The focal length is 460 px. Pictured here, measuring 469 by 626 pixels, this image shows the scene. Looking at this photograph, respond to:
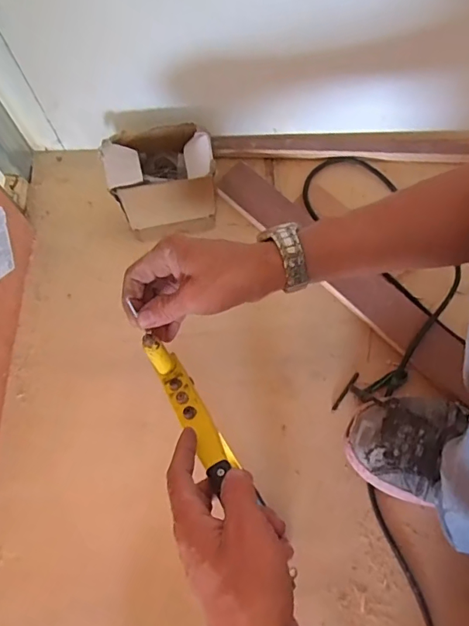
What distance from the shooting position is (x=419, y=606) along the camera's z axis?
0.476 m

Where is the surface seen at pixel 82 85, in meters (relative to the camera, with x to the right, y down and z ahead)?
(-0.177, -0.265, 0.536)

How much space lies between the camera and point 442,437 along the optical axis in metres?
0.472

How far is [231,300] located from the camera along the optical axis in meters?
0.379

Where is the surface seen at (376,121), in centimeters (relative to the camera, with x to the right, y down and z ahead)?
(19.1, -25.7, 61.7)

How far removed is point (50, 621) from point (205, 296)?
379mm

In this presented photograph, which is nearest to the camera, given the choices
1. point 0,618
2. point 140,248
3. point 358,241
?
point 358,241

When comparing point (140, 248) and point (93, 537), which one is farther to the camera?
point (140, 248)

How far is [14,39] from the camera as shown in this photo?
472mm

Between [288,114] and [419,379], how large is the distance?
1.217 ft

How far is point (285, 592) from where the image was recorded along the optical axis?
267mm

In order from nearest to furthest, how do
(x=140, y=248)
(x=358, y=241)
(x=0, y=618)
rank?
(x=358, y=241), (x=0, y=618), (x=140, y=248)

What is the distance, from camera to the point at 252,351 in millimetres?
547

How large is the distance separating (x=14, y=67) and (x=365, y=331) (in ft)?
1.631

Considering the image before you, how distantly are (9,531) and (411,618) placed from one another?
0.432m

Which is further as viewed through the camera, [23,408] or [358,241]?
[23,408]

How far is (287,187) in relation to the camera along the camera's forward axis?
2.045 ft

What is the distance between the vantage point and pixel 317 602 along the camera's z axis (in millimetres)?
475

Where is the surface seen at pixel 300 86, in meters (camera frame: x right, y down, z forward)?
(0.079, -0.270, 0.549)

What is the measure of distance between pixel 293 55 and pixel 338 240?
0.257 metres

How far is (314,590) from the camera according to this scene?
18.80 inches

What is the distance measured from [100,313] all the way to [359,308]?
31.5 centimetres

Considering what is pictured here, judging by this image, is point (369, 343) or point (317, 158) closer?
point (369, 343)
